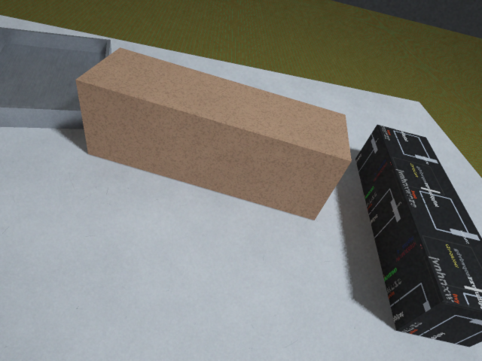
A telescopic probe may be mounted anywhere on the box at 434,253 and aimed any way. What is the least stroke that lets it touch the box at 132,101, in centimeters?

~5.1 cm.

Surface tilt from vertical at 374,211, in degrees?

~0 deg.

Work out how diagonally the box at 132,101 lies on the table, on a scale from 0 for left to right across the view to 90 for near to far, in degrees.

~11 deg.

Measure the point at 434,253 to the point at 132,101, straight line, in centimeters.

~23.4 cm.

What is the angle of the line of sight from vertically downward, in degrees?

~47 deg.

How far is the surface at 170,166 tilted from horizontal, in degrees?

~90 deg.

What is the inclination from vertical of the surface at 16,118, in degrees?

~0 deg.

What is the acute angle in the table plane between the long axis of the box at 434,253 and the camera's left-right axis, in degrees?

~83 deg.

